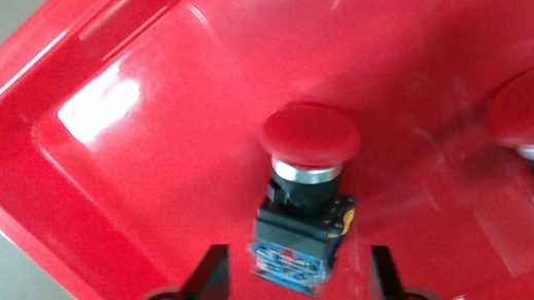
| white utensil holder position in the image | can't see any white utensil holder |
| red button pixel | (305, 194) |
